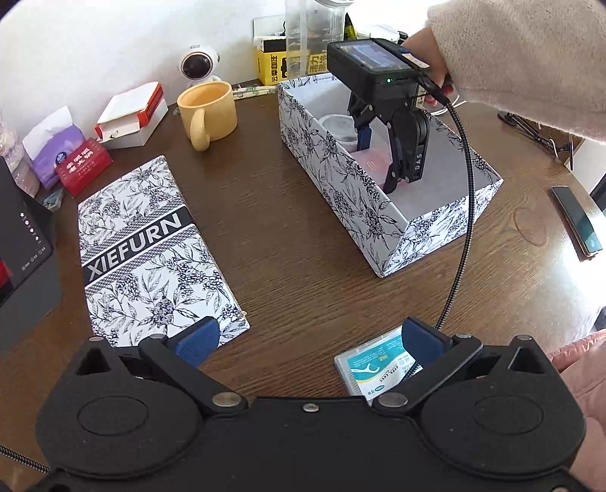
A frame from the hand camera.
[INFO] excess range of the round white compact at <338, 126> relative to the box lid at <148, 249>: 12.0 centimeters
[INFO] excess range of the spot at <163, 142> relative to the pink eyeshadow palette carton at <374, 164>: 6.1 centimeters
[INFO] excess range of the yellow mug at <208, 112> relative to the spot at <263, 330>: 10.1 centimeters
[INFO] excess range of the red-and-white box at <132, 113> relative to the small blue-and-white floss pick packet at <378, 369>: 16.0 centimeters
[INFO] excess range of the spot at <92, 274> relative to the spot at <91, 345>: 18.4 centimeters
[INFO] camera depth of the floral-print storage box at <341, 177>: 29.0 centimeters
